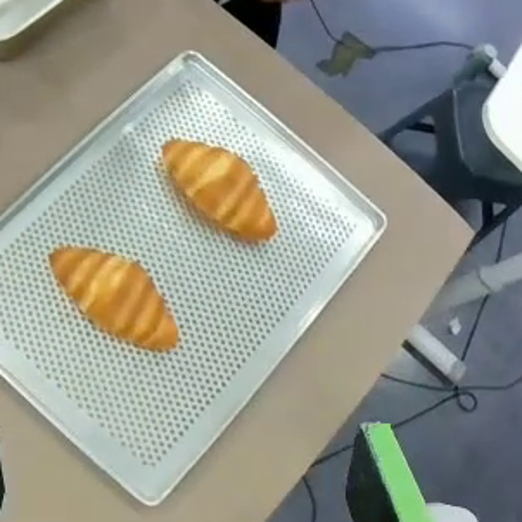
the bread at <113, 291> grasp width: 6.9 centimeters
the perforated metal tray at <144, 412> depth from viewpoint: 59.8 centimeters
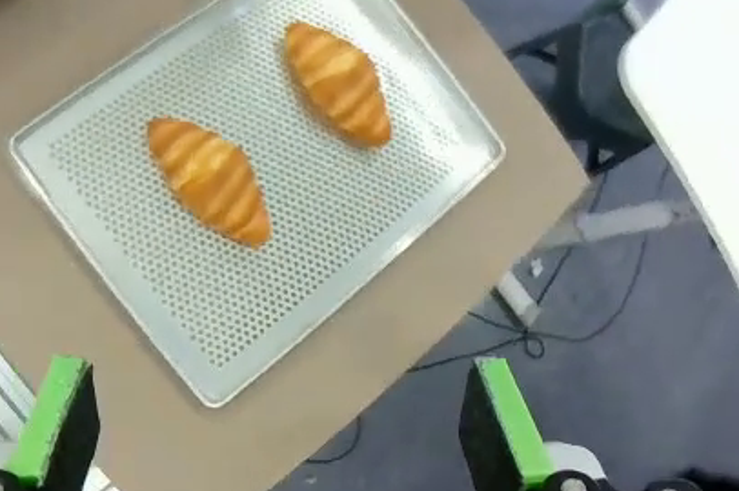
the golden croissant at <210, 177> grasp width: 6.8 centimeters
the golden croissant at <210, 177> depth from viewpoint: 56.0 centimeters
